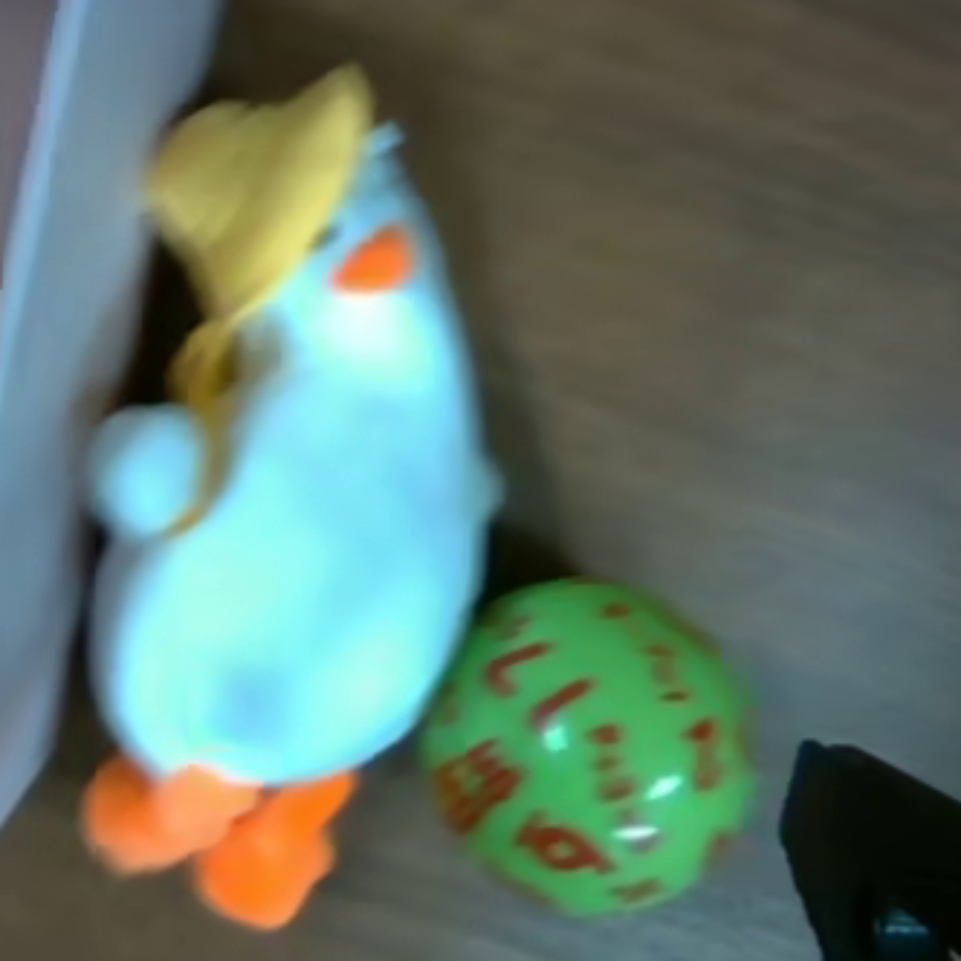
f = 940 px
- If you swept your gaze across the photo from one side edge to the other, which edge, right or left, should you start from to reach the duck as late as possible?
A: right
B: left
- A
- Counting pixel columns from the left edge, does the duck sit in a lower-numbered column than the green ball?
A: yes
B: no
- A
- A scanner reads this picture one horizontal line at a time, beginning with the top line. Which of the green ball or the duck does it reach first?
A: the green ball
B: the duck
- B
